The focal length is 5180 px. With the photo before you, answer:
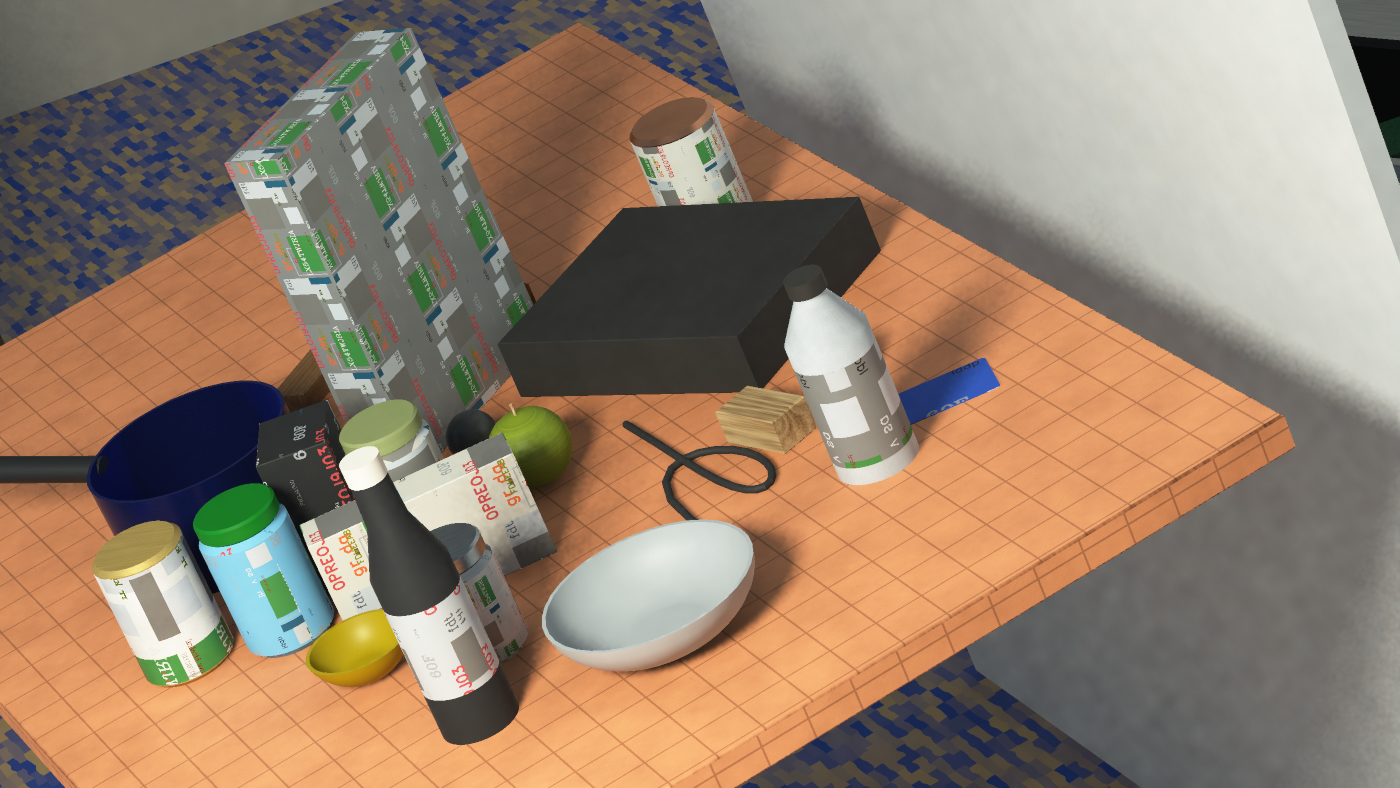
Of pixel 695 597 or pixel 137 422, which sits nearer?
pixel 695 597

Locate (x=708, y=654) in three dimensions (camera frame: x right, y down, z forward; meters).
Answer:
(0.006, 0.187, 3.712)

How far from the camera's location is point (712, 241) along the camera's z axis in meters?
4.166

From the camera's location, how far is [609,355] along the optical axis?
4091mm

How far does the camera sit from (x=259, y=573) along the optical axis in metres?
3.903

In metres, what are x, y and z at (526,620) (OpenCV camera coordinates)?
(-0.129, 0.168, 3.854)

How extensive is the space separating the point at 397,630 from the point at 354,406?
45.5 cm

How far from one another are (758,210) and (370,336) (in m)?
0.341

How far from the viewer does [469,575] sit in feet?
12.376

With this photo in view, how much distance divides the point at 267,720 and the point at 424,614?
9.73 inches

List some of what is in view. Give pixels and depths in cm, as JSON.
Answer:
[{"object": "block", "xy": [766, 419], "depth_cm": 392.0}, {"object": "box", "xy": [383, 234], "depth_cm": 408.9}]

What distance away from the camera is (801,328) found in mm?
3794

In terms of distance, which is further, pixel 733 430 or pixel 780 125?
pixel 780 125

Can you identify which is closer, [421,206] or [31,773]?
[421,206]

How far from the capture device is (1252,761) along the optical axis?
4.574m

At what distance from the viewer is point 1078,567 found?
3.668m

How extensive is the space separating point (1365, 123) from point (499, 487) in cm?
71.5

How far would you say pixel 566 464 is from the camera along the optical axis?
4.015 m
